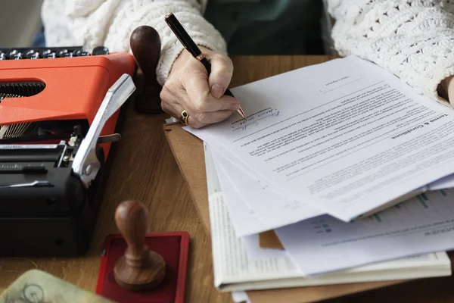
[INFO] breadth of the pen at x=193, y=48: 1.0 cm
[INFO] length of the pen at x=193, y=48: 13.1 cm
[INFO] deeper of the typewriter lever and the stamp wooden handle at x=147, y=66: The stamp wooden handle
[INFO] the pen at x=193, y=48 z distance from camera: 78.9 cm
[INFO] true length of the stamp wooden handle at x=147, y=66: 9.6 cm
